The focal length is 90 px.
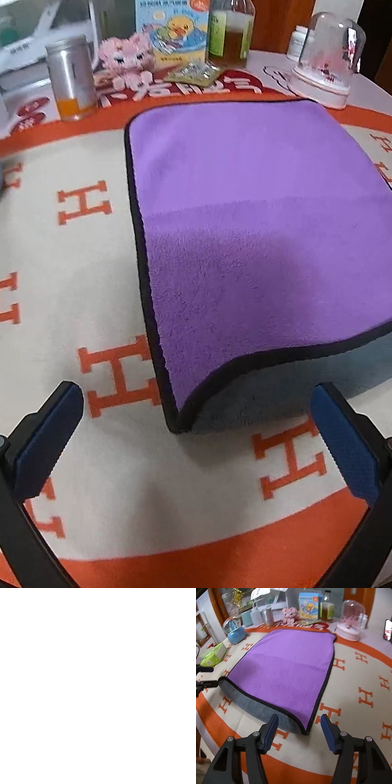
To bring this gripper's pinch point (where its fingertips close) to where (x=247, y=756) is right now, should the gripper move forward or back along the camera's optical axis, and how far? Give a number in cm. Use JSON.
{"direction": "back", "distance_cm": 8.0}

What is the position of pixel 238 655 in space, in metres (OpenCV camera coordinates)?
(-0.226, -0.128, 0.312)

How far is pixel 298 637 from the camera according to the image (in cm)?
30.4

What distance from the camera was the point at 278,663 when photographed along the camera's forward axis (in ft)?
0.806

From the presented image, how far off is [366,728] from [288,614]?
1.843ft

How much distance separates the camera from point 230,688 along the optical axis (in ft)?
0.675

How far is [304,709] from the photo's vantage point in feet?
0.580

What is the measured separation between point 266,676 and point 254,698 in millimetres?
65

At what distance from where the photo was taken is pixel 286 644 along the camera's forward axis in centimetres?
28.7

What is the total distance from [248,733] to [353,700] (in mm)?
246

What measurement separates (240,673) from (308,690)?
8.19 inches

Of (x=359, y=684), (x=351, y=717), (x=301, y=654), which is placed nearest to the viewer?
(x=351, y=717)

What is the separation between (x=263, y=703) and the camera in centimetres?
18.5

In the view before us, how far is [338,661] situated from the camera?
23.5 cm

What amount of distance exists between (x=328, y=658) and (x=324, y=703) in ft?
0.424

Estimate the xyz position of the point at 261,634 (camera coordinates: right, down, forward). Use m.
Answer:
(-0.154, -0.245, 0.370)

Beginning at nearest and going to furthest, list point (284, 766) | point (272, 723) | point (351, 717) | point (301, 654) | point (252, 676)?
point (272, 723)
point (284, 766)
point (351, 717)
point (252, 676)
point (301, 654)

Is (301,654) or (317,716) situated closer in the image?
(317,716)

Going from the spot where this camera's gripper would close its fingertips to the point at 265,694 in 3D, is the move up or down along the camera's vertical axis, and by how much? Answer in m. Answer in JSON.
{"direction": "up", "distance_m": 0.026}

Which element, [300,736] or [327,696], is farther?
[327,696]

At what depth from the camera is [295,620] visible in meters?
0.419

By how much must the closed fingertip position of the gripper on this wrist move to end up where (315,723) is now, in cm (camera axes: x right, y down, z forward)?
(3.3, 2.6, 3.7)

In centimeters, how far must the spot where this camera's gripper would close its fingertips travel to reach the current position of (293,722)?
2.6

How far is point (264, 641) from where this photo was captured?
1.040 feet

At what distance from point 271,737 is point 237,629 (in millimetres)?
481

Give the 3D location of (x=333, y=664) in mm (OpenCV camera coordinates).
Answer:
(108, -60, 230)

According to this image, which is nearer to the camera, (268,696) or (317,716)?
(317,716)
